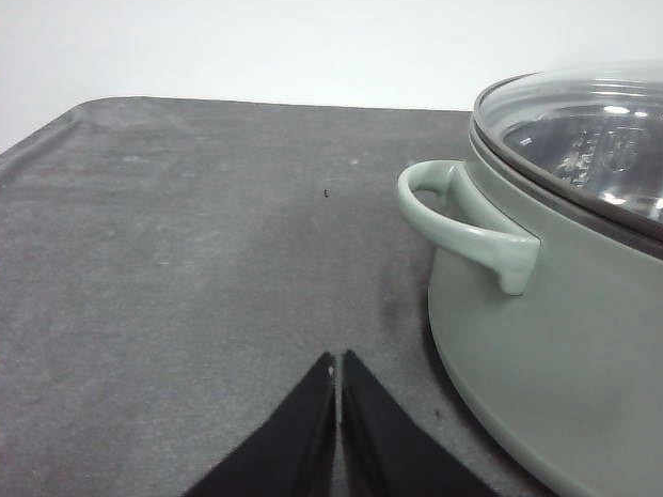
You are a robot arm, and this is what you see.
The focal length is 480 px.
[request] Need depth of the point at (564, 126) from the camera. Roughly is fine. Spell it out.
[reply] Two hundred ninety-five millimetres.
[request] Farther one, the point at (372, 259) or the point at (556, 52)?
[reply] The point at (556, 52).
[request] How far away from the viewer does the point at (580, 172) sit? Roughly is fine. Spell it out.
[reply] Three hundred eleven millimetres.
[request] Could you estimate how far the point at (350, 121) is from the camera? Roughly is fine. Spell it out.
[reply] Six hundred seventy-three millimetres.
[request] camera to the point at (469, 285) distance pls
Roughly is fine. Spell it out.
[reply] Two hundred sixteen millimetres.
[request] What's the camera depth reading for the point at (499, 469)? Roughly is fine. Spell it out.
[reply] Two hundred thirty-two millimetres.
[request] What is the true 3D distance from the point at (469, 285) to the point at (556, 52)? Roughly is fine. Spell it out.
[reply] Six hundred nine millimetres.
